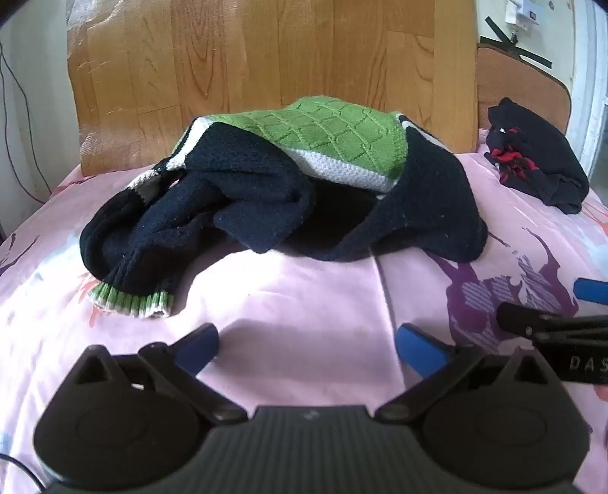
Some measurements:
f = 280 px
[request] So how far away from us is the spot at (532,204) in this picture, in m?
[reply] 0.279 metres
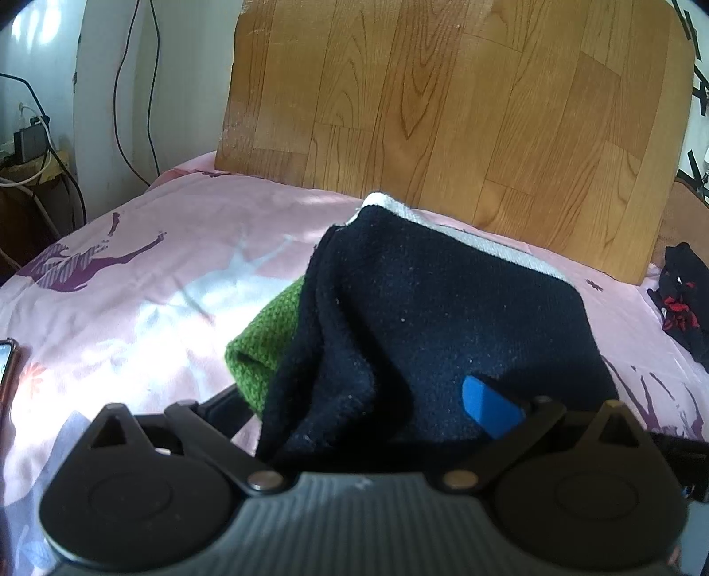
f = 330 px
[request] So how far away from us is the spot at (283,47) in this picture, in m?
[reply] 0.349 metres
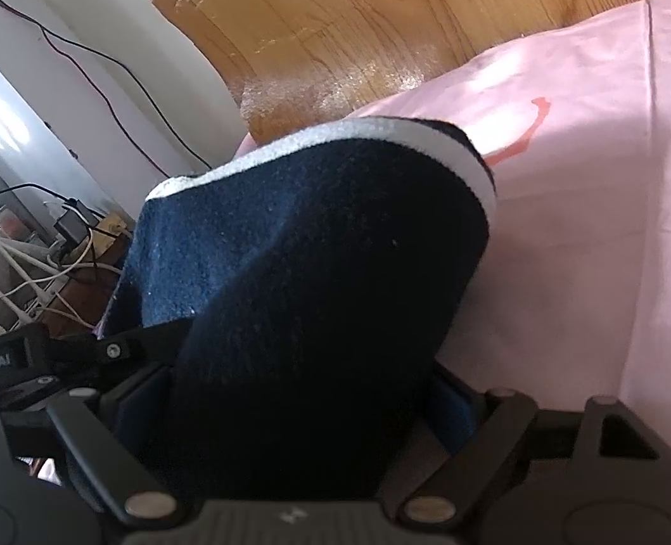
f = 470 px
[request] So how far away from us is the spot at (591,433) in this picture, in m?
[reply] 0.074 metres
